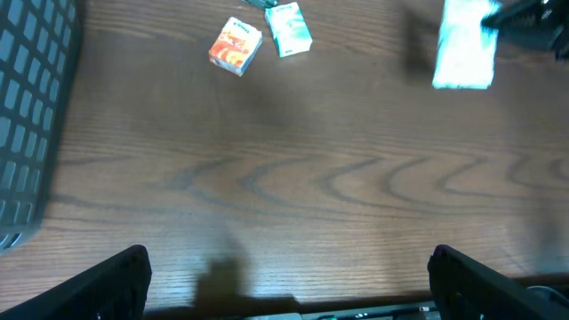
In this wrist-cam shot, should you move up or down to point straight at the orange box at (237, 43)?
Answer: The answer is up.
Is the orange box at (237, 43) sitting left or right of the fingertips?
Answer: It's left for the orange box at (237, 43).
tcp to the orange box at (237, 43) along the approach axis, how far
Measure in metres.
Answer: Close to 0.380 m.
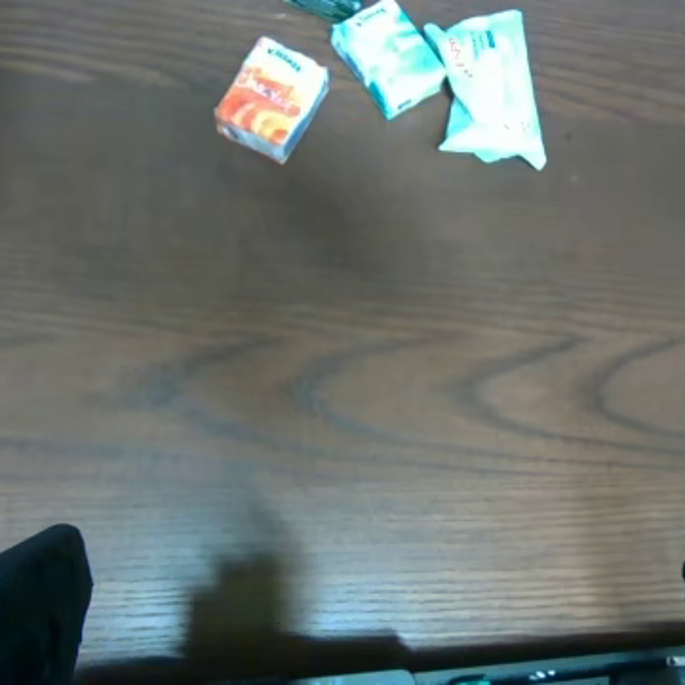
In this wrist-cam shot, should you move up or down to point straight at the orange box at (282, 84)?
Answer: The answer is up.
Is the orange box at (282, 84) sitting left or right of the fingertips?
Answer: It's left for the orange box at (282, 84).
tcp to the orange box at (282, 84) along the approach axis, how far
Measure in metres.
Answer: Close to 0.385 m.
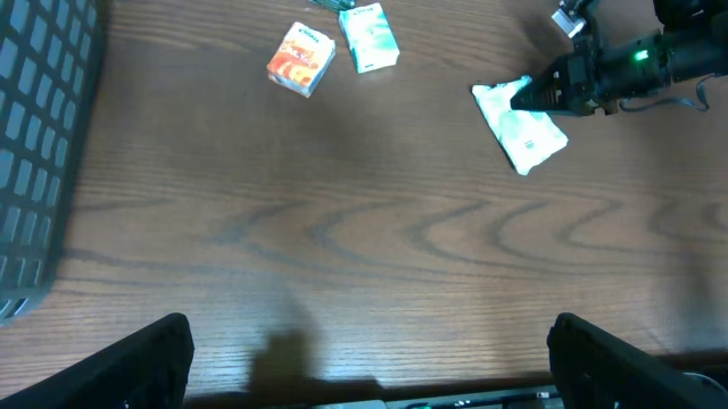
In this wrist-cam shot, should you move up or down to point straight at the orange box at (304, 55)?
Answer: The answer is up.
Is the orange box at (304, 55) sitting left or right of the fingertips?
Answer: It's left for the orange box at (304, 55).
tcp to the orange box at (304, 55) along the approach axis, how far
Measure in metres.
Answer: Close to 0.380 m.
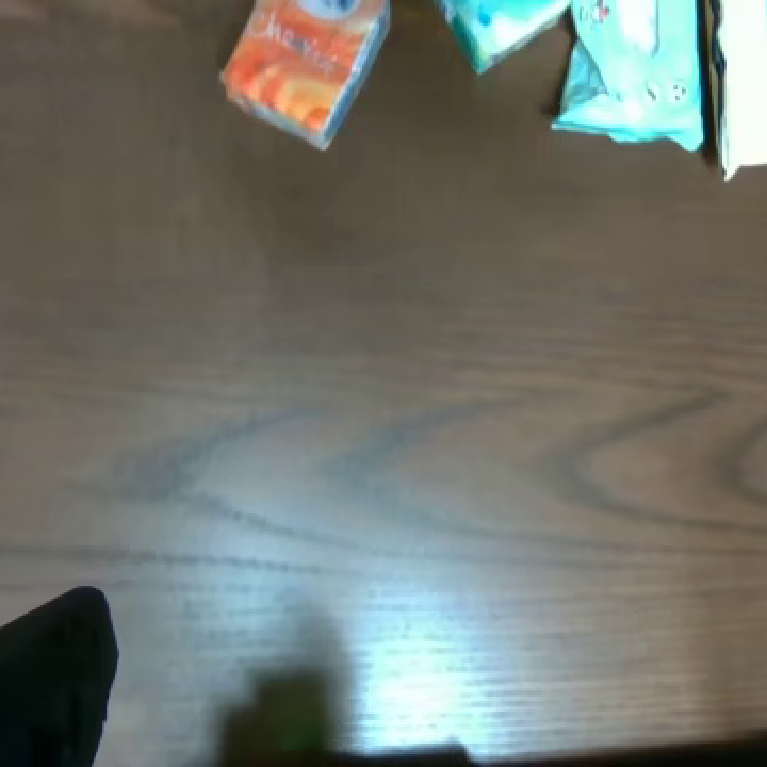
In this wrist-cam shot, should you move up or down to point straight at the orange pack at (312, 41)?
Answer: The answer is up.
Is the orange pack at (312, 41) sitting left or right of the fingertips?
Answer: It's left for the orange pack at (312, 41).
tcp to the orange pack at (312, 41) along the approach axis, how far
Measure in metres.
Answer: Close to 0.273 m.
